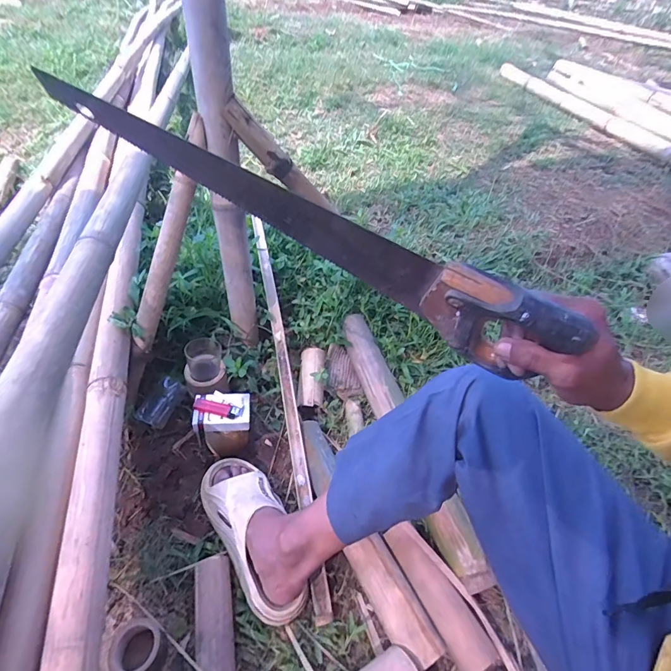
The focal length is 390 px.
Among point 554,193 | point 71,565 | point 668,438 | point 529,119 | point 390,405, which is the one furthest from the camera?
point 529,119

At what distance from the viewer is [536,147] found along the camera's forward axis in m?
1.669

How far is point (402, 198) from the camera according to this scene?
1.348 meters

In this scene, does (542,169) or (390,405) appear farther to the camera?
(542,169)

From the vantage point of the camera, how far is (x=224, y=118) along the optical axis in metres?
0.585

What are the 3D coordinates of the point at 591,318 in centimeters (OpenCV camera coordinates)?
(20.2, -1.4, 30.7)

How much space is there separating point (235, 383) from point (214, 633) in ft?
1.420

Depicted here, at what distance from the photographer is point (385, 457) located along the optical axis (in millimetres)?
528

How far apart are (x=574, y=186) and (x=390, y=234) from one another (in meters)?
0.798

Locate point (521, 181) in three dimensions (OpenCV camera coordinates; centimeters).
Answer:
(70.1, -58.2, 147.1)

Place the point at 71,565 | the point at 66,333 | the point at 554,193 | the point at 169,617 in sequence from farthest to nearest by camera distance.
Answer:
the point at 554,193 → the point at 169,617 → the point at 66,333 → the point at 71,565

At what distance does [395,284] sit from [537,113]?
2106mm

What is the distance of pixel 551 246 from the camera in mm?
1252

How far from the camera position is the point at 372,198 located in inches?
52.78

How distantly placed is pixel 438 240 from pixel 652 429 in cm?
94.5

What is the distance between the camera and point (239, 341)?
86.1 cm

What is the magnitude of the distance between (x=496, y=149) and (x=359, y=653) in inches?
70.74

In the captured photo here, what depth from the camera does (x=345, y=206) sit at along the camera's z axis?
1.313 metres

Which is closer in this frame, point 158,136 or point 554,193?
point 158,136

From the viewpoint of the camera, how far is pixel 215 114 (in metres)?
0.578

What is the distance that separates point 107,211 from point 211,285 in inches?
9.36

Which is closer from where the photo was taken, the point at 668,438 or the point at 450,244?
the point at 668,438

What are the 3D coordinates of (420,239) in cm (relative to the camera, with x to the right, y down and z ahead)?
(26.4, -29.9, 121.0)
